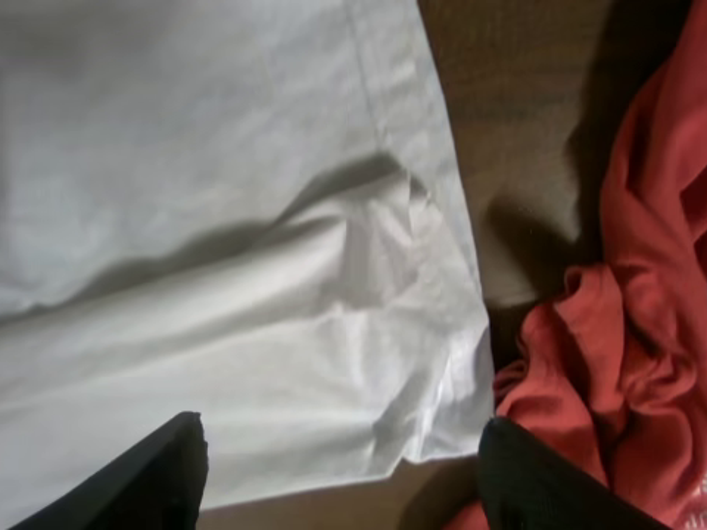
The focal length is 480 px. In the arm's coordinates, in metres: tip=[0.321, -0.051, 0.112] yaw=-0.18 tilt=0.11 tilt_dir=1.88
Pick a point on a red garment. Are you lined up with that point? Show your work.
Red garment: pixel (662, 384)
Spot straight below the gripper: (358, 252)
Offset right in the picture ≈ 0.117 m
Offset up in the picture ≈ -0.038 m
Picture right, in the arm's axes = (cos(yaw), sin(yaw)) = (cos(-0.18), sin(-0.18)) = (0.984, -0.179)
Picture up, in the arm's axes = (-sin(yaw), cos(yaw)) = (0.179, 0.984)
Move = offset right × picture right + offset up × picture up = 0.117 × (0.984, -0.179) + (-0.038) × (0.179, 0.984) = (0.108, -0.058) m
Target = tip + move = (0.321, -0.051) + (0.108, -0.058) = (0.429, -0.109) m
Distance to move = √(0.108² + (-0.058)²) = 0.123 m
Lined up (within 0.02 m)? 0.123 ≥ 0.02, so no
